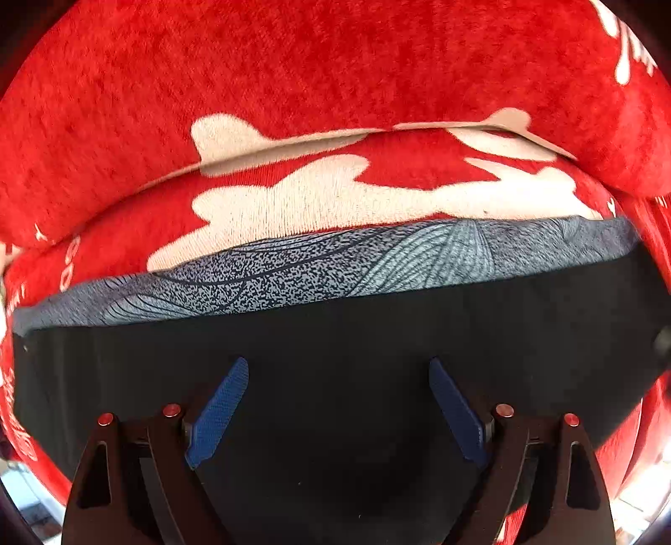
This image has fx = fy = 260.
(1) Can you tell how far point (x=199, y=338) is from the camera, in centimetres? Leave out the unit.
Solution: 12.4
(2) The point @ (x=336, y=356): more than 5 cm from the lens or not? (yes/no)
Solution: yes
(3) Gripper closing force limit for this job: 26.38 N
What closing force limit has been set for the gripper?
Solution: The gripper's closing force limit is 26.38 N.
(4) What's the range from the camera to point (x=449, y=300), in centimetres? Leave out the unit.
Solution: 11.9
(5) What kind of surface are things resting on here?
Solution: They are resting on soft, bright red fabric with cream-coloured designs.
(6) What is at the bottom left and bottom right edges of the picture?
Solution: the gripper's two fingers
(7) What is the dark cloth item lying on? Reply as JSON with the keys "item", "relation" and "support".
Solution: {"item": "dark cloth item", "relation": "on", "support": "red fabric"}
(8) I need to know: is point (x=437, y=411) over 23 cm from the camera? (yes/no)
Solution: no
